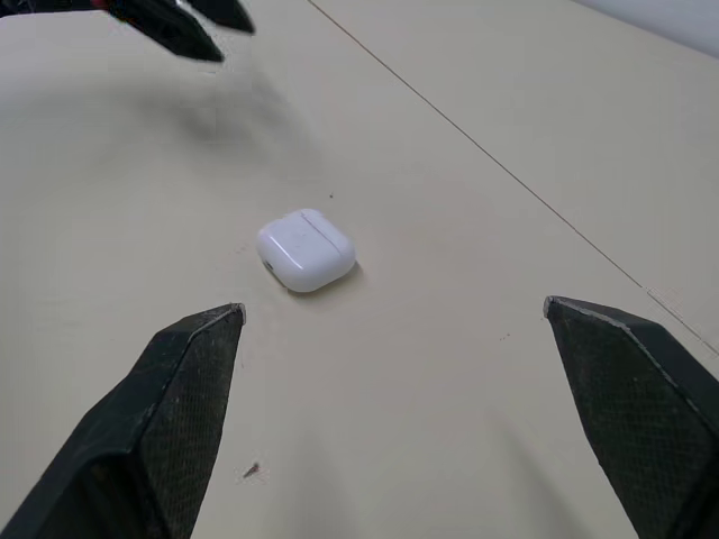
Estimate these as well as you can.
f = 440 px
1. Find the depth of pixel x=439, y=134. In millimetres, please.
360 mm.
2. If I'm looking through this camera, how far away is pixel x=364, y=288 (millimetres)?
235 mm.
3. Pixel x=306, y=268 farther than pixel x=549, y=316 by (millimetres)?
120 mm.
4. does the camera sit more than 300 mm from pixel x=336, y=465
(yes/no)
No.
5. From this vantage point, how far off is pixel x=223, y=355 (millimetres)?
88 mm.
